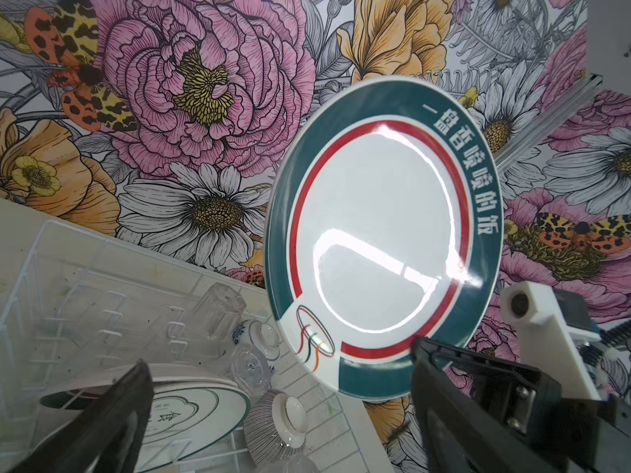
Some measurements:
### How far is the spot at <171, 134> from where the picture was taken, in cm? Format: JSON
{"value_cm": 40.9}

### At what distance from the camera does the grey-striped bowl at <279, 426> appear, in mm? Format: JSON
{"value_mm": 386}

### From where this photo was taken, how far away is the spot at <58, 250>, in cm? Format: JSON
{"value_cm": 35.6}

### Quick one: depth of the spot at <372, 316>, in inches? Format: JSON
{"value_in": 8.0}

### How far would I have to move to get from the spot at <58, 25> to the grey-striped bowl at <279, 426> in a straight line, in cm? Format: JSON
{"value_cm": 56.8}

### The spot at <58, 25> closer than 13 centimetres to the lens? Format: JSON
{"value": false}

